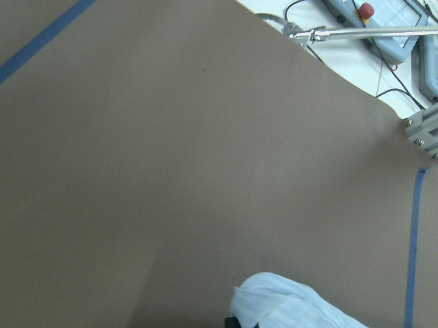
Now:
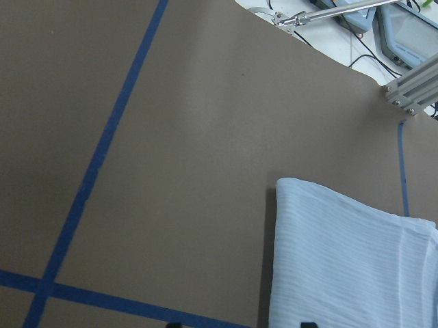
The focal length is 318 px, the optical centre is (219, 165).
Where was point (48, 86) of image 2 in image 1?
out of view
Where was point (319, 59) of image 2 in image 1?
[321, 72]
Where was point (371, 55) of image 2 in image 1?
[404, 90]
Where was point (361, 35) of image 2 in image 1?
[394, 67]
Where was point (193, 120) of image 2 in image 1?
[102, 112]
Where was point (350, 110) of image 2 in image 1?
[350, 142]
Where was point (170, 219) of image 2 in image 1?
out of view
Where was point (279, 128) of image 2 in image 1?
[236, 147]
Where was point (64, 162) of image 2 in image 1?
out of view
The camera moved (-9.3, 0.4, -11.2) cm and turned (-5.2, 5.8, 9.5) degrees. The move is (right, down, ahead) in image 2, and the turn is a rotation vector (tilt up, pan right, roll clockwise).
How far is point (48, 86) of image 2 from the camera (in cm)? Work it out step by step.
In image 1: out of view, so can't triangulate
Depth by eye ≈ 28.9 cm
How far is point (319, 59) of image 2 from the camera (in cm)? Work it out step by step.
In image 1: (321, 72)
Lens distortion: small
Corrected for the turn = (321, 72) rotated by (5.2, -5.8, -9.5) degrees = (270, 29)
Parallax in x = 270 − 319 = -49 px
Pixels from centre = 270 − 219 = 51 px
Depth = (focal length × move right − pixels from centre × move ahead) ÷ parallax = (318 × (-9.3) − 51 × (-11.2)) ÷ (-49) = (-2957.4 − (-571.2)) ÷ (-49) = -2386.2 ÷ (-49) = 48.7 cm
